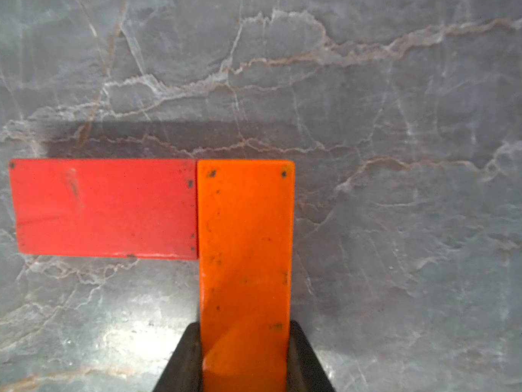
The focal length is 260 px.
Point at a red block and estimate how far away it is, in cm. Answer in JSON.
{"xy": [95, 208], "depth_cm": 8.1}
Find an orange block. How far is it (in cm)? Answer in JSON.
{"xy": [245, 189], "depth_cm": 7.7}
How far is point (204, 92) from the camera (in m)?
0.091
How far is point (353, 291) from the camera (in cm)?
9.8
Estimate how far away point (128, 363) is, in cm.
10.7
